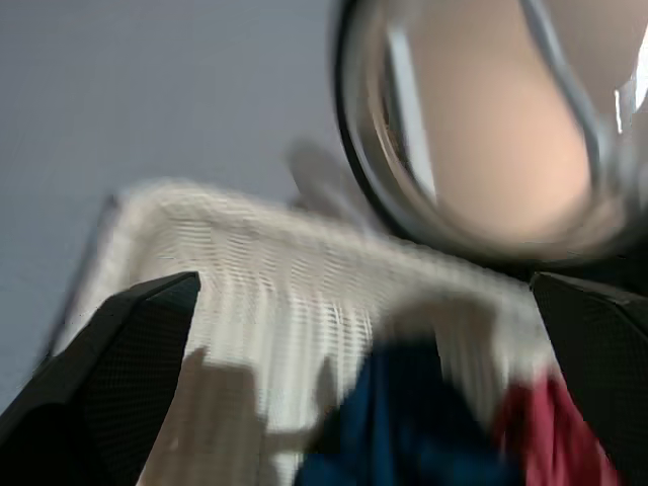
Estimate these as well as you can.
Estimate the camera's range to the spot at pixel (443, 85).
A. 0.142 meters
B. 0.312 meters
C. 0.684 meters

B

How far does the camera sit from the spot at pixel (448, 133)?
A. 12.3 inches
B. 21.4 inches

A

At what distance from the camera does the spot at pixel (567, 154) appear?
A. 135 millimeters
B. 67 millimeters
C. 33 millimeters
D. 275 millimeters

D

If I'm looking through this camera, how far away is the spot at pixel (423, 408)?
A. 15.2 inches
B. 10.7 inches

B

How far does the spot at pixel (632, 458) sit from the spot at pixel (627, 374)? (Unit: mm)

16 millimeters

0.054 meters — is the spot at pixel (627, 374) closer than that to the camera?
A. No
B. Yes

A

